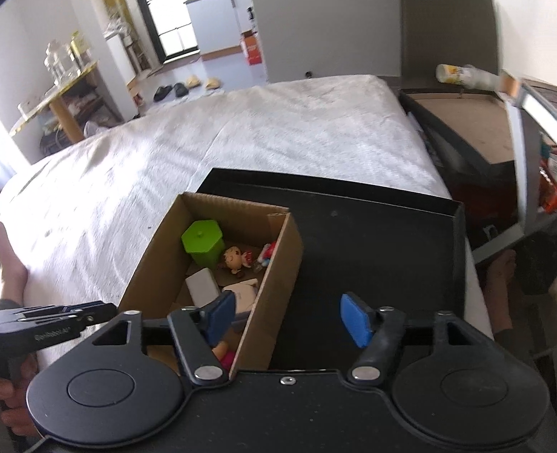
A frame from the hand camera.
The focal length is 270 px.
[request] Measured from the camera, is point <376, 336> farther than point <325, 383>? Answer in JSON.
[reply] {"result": true}
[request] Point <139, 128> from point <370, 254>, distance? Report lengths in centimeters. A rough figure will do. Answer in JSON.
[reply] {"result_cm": 66}
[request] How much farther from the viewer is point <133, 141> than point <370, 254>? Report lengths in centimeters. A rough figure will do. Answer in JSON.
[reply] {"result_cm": 26}
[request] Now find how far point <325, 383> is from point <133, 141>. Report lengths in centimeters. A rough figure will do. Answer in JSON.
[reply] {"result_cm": 71}
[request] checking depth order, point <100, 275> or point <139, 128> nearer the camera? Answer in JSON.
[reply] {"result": "point <100, 275>"}
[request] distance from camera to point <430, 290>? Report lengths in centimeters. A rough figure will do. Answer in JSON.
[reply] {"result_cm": 29}
